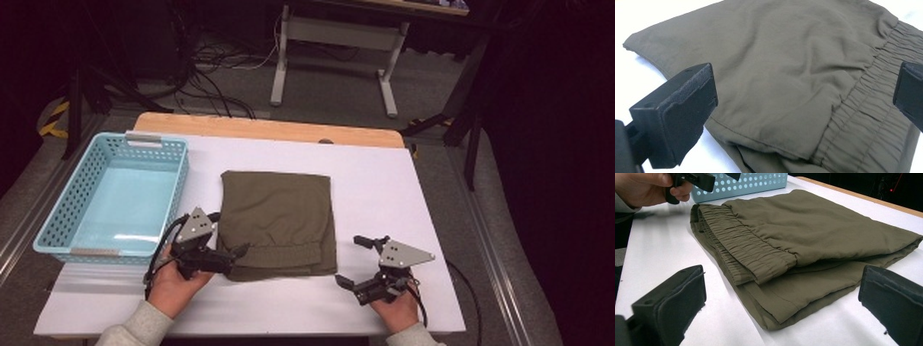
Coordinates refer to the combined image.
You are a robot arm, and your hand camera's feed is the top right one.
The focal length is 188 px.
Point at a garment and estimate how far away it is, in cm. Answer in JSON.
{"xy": [781, 66], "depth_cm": 18.5}
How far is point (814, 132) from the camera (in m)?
0.124
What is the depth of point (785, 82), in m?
0.170
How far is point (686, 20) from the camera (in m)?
0.211
